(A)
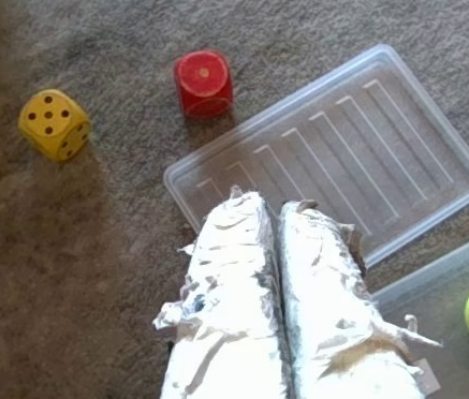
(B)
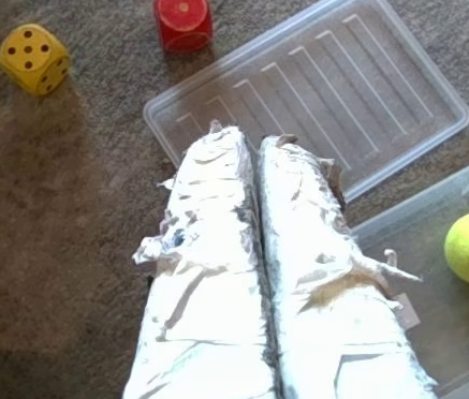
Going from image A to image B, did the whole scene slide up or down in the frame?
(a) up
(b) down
a
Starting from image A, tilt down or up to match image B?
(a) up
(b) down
b
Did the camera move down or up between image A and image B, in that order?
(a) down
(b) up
a
